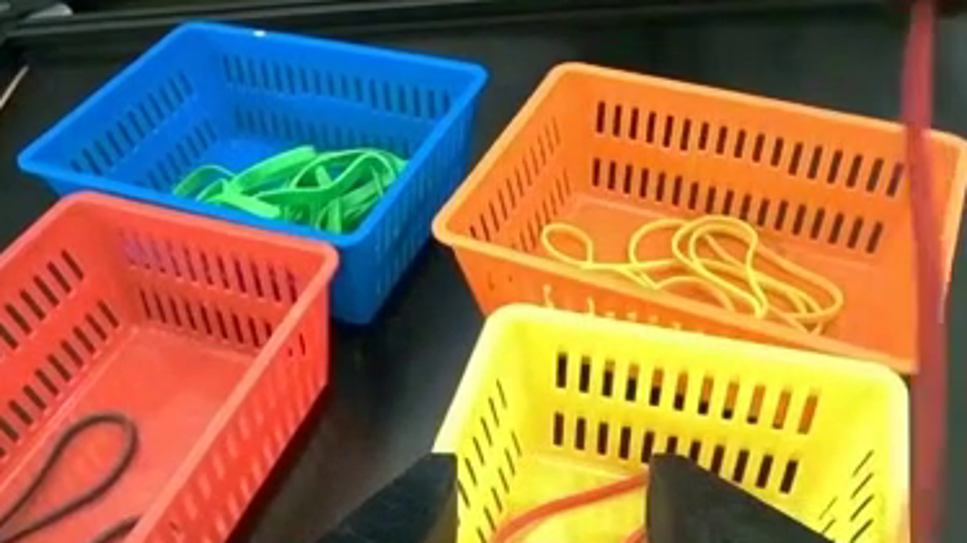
1. If you had to point to where the blue basket near 231,96 isn't, would you point right or left of centre?
right
2. Suppose the red basket near 146,311 gets bumped leftward in the photo. Does that move it toward the centre?
no
